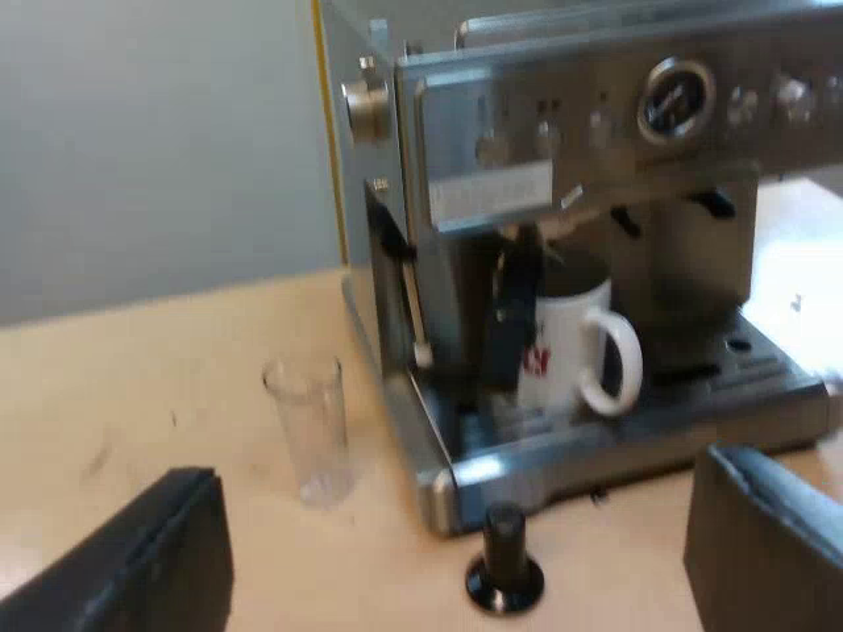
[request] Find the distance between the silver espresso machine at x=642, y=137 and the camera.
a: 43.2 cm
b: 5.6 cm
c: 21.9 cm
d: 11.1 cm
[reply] a
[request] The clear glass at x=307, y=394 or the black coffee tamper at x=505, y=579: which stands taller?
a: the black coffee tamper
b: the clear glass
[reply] b
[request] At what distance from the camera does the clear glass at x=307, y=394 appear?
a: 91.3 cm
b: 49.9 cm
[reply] b
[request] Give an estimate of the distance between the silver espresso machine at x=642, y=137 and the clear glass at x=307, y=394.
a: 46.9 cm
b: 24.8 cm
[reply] b
